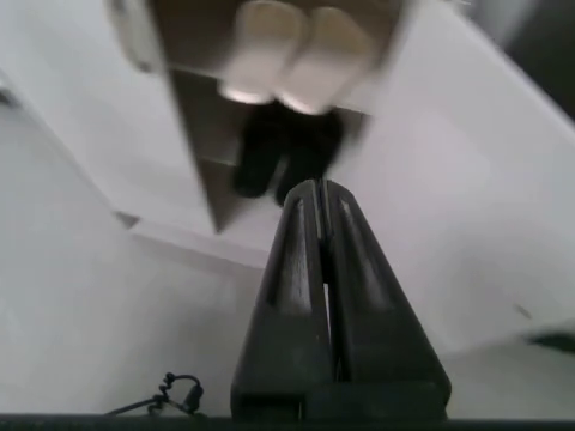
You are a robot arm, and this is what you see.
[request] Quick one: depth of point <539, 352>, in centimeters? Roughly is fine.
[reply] 88
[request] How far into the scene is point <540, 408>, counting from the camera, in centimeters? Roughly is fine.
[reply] 83
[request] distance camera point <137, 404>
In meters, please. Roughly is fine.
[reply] 0.84
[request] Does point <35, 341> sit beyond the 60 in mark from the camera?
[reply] no
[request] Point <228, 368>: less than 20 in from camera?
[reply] no
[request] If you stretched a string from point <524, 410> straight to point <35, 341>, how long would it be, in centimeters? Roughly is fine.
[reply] 110
